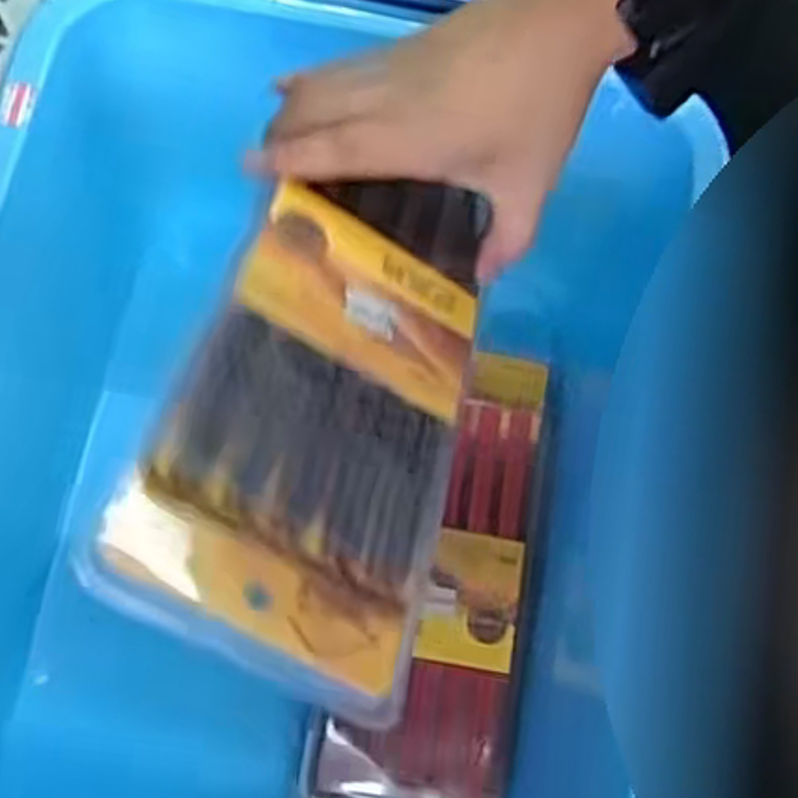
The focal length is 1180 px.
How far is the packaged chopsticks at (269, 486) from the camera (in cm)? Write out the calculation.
Edge pixels: (459, 187), (344, 715)
Real size ≈ 21.1 cm
Size in the image = sqrt((459 - 344)^2 + (715 - 187)^2) = 540 px
Depth = focal length * real size / size in the image = 1180 * 21.1 / 540 = 46.1 cm
